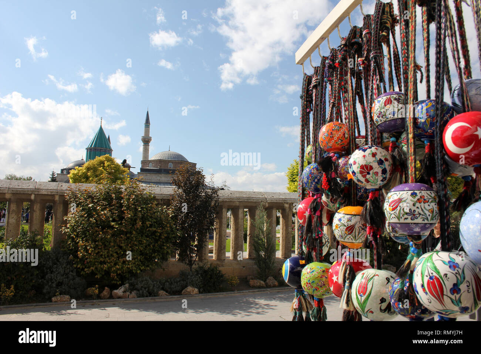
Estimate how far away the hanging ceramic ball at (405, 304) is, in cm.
132.0
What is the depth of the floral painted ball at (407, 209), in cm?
128.4
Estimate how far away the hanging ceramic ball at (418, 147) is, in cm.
149.6
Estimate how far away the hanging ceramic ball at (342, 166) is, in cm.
189.4
